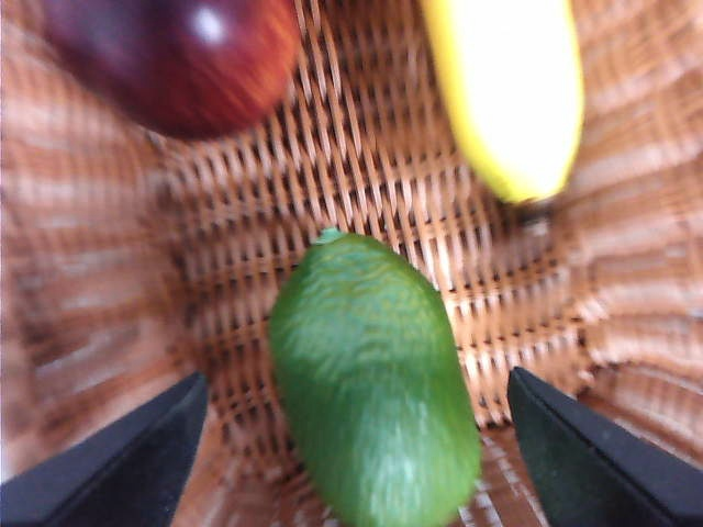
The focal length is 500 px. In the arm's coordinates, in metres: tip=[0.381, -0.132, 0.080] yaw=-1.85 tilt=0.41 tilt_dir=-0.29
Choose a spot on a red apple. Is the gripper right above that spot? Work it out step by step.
Red apple: pixel (193, 68)
Where the gripper would land: (363, 384)
Error right in the image: about -0.039 m
Error up in the image: about 0.076 m
Image right, in the arm's axes = (cos(yaw), sin(yaw)) = (cos(-1.85), sin(-1.85)) = (-0.276, -0.961)
Image up, in the arm's axes = (-sin(yaw), cos(yaw)) = (0.961, -0.276)
Move = error right * image right + error up * image up = -0.039 * (-0.276, -0.961) + 0.076 * (0.961, -0.276) = (0.084, 0.017) m
New position = tip + move = (0.381, -0.132) + (0.084, 0.017) = (0.465, -0.115) m
Distance to move = sqrt(0.084^2 + 0.017^2) = 0.086 m
Lined up (within 0.02 m)? 0.086 >= 0.02, so no
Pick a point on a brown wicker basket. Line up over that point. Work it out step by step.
Brown wicker basket: pixel (152, 246)
Where the gripper would land: (363, 384)
Error right in the image: about -0.066 m
Error up in the image: about 0.037 m
Image right, in the arm's axes = (cos(yaw), sin(yaw)) = (cos(-1.85), sin(-1.85)) = (-0.276, -0.961)
Image up, in the arm's axes = (-sin(yaw), cos(yaw)) = (0.961, -0.276)
Move = error right * image right + error up * image up = -0.066 * (-0.276, -0.961) + 0.037 * (0.961, -0.276) = (0.054, 0.053) m
New position = tip + move = (0.381, -0.132) + (0.054, 0.053) = (0.435, -0.079) m
Distance to move = sqrt(0.054^2 + 0.053^2) = 0.076 m
Lined up before the move (within 0.02 m)? 0.076 >= 0.02, so no
